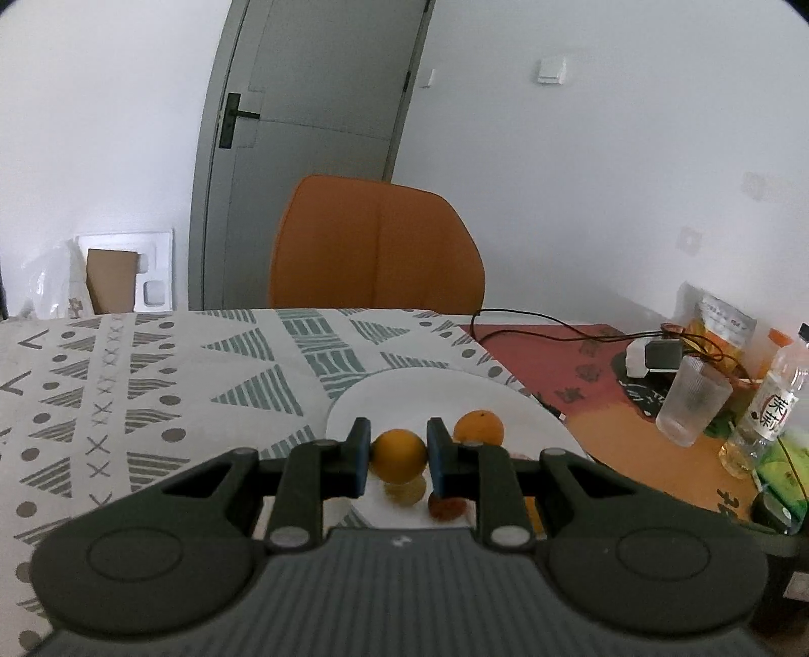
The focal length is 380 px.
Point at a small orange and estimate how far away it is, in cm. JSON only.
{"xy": [479, 425], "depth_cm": 28.9}
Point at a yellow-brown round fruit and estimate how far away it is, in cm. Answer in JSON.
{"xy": [397, 453], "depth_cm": 12.7}
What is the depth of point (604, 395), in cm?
47.2
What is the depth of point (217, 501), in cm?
6.6
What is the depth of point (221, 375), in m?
0.32
